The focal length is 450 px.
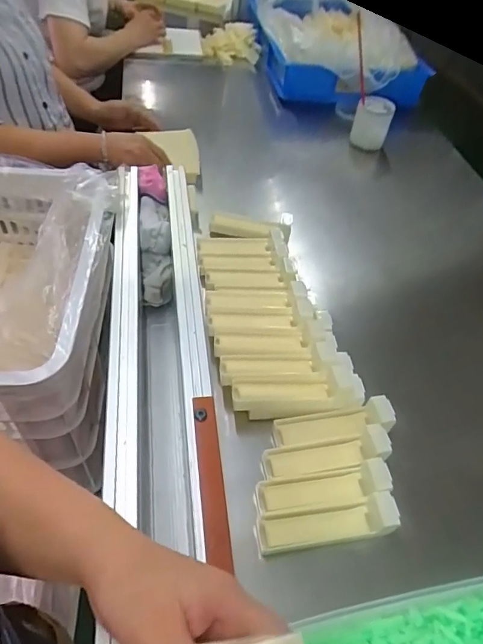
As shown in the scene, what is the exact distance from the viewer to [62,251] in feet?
1.79

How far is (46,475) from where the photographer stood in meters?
0.30

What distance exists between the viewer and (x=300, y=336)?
618mm

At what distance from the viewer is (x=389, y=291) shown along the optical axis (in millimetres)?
1948

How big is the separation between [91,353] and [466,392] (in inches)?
77.47

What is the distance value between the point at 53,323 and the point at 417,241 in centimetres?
156.8

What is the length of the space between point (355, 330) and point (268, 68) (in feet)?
3.91

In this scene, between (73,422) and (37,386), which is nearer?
(37,386)

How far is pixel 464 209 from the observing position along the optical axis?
1.63m

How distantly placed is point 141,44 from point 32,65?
2.430 ft

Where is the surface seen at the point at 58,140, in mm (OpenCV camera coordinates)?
(-323, -321, 801)

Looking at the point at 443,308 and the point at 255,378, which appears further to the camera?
the point at 443,308

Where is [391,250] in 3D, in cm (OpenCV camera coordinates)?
(59.2, -28.1, 178.4)

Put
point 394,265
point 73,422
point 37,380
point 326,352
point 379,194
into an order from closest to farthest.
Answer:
point 37,380, point 73,422, point 326,352, point 379,194, point 394,265

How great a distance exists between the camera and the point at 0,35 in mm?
754

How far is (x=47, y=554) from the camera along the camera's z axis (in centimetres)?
26.4

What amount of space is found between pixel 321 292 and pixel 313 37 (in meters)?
1.11

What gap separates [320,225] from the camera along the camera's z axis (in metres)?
1.69

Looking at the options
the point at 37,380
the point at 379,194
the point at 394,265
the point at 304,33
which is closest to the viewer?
the point at 37,380

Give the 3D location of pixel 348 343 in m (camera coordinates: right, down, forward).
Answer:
(0.508, 0.105, 2.154)

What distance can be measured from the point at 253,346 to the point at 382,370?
66.79 inches

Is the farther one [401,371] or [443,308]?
[401,371]

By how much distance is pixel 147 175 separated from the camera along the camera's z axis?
0.67 metres
